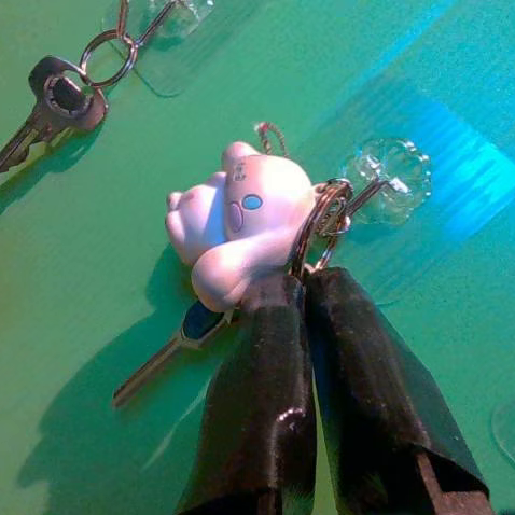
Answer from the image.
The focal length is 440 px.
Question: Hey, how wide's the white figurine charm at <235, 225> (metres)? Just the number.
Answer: 0.039

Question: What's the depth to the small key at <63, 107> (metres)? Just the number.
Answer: 0.154

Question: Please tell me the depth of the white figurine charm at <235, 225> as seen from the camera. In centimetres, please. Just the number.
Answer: 10.4

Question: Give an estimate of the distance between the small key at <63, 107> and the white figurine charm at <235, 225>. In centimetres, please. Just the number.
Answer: 9.3

